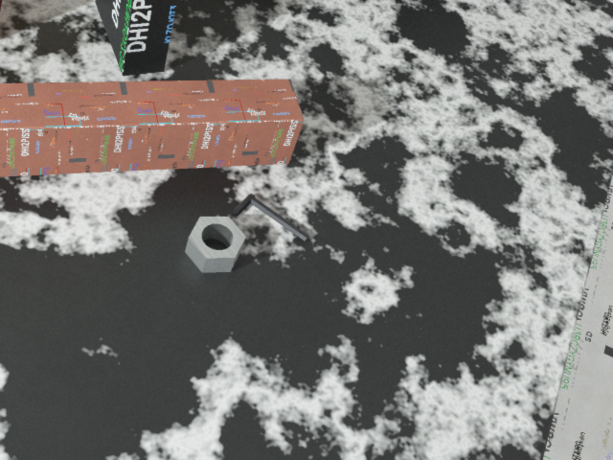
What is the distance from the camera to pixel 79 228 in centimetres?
63.9

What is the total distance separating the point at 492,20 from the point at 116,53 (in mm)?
330

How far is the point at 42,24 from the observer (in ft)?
2.407

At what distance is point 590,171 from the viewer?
78.3 cm

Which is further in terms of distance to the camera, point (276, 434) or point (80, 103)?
point (80, 103)

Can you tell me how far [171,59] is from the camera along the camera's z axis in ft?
2.442

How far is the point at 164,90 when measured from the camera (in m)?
0.660

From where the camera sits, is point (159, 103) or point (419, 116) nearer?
point (159, 103)

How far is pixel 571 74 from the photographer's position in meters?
0.846

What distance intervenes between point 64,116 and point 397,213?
238 mm

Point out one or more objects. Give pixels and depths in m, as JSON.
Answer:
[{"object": "hex key", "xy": [270, 214], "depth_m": 0.678}]

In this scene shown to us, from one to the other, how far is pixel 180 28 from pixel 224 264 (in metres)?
0.220

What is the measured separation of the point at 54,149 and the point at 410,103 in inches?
11.11

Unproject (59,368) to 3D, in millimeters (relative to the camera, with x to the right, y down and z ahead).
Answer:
(-142, 80, 581)

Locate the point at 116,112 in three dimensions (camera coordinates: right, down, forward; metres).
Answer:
(-0.120, -0.074, 0.639)

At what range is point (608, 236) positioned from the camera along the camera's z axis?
74.31 inches

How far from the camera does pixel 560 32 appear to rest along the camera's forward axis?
875 mm
